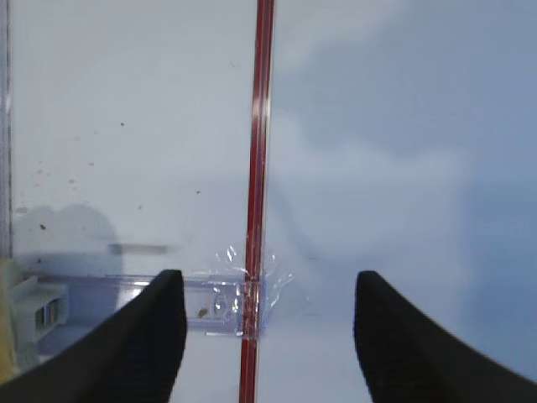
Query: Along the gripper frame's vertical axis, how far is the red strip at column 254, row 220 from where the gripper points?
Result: down by 4.6 centimeters
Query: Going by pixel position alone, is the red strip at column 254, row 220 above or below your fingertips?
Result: above
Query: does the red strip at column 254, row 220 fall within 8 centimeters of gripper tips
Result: no
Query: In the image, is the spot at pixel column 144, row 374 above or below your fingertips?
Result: below
